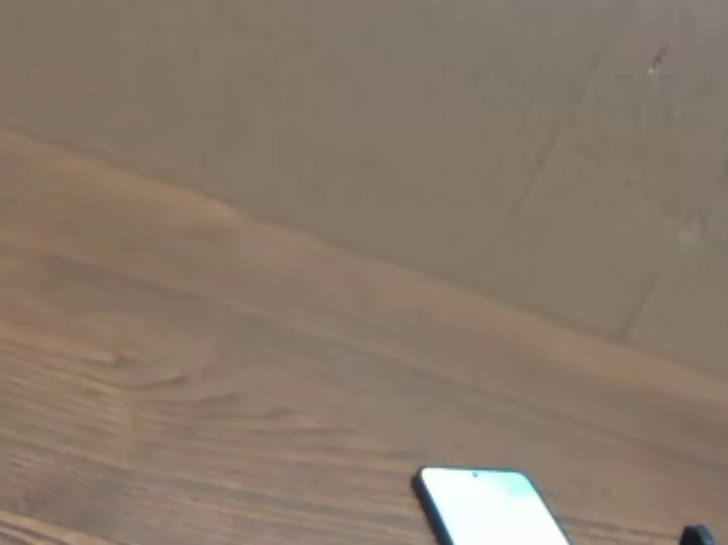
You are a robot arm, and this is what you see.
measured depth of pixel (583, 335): 0.655 metres
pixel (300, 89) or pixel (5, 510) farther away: pixel (300, 89)
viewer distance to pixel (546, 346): 0.602 metres
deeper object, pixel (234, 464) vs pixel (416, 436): pixel (416, 436)
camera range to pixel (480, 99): 0.589 metres
